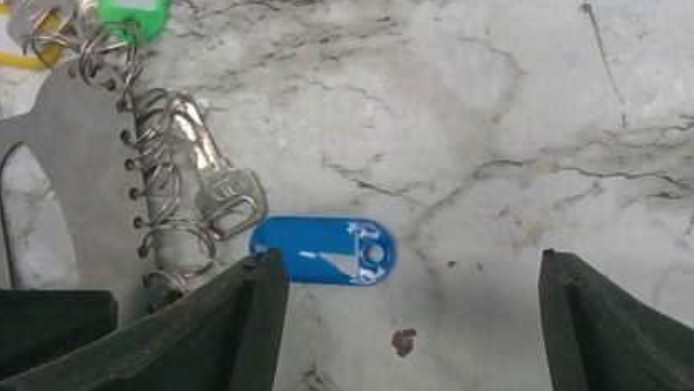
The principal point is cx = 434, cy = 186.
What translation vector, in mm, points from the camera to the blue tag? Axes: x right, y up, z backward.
[-27, -21, -212]
